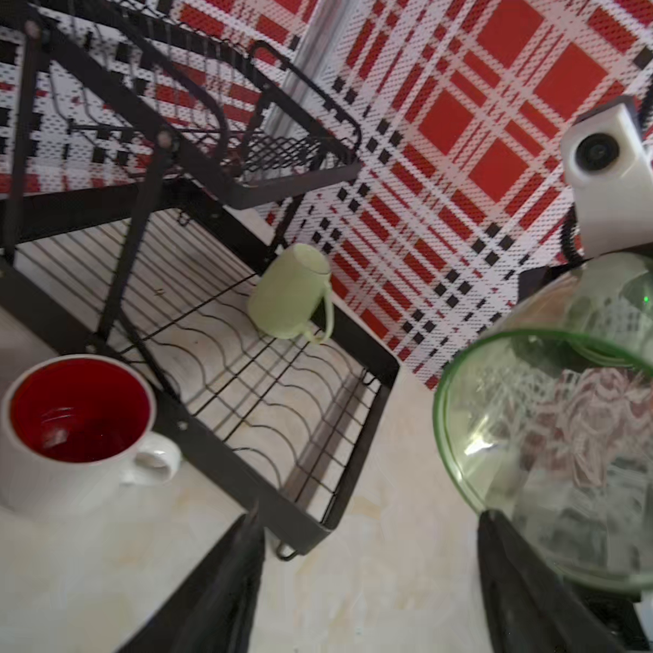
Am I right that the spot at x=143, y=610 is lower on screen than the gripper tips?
Yes.
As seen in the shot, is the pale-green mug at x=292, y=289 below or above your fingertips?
The pale-green mug at x=292, y=289 appears above the fingertips in the shot.
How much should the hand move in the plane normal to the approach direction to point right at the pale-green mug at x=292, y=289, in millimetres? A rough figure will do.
It's 95 millimetres left and 85 millimetres down.
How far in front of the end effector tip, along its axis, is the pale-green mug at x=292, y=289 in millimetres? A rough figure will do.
I'd say 368 millimetres.
